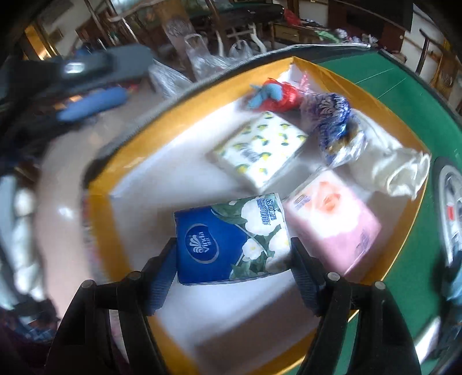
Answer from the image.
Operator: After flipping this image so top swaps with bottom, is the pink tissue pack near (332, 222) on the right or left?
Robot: right
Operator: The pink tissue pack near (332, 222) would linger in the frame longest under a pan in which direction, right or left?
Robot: right
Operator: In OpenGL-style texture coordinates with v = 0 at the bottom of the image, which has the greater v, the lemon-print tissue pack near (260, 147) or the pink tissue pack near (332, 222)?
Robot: the lemon-print tissue pack
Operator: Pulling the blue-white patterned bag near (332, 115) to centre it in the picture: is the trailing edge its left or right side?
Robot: right
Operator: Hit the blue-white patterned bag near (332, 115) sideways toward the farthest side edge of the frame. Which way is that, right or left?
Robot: left
